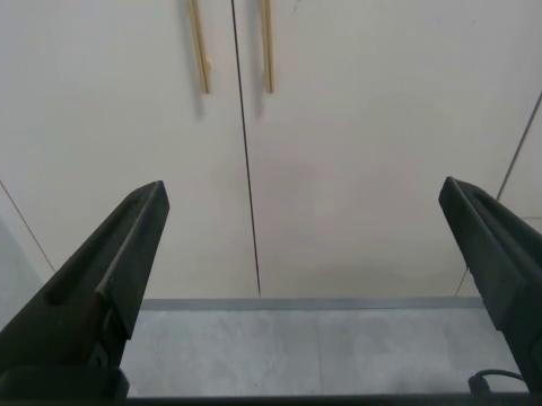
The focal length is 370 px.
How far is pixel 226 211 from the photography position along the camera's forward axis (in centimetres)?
61.9

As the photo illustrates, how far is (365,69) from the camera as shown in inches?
18.57

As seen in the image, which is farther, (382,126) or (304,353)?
(304,353)

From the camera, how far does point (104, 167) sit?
1.860 ft

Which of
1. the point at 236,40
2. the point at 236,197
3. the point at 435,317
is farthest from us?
the point at 435,317

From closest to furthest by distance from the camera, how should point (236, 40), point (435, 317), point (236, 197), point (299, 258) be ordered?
point (236, 40), point (236, 197), point (299, 258), point (435, 317)

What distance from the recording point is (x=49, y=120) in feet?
1.707

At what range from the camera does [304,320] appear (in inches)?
32.17

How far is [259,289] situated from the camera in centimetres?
74.5

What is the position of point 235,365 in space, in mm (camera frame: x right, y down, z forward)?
(-72, 336, 751)

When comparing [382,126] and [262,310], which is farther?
[262,310]

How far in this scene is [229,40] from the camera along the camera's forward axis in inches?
17.79

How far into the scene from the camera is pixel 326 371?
28.99 inches

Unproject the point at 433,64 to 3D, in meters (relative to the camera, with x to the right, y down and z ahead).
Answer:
(0.209, -0.178, 0.467)

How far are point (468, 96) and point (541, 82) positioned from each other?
0.316ft

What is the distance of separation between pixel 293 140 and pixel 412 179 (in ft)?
0.672

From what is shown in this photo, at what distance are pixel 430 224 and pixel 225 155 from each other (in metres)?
0.375

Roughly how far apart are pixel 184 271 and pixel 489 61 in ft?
1.969

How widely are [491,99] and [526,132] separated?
0.286 ft

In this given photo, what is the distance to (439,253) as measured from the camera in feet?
2.227

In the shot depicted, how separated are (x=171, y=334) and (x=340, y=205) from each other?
19.01 inches

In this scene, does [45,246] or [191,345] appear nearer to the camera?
[45,246]

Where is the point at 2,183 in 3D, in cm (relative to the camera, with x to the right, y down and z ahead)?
(-42.6, -3.1, 58.7)
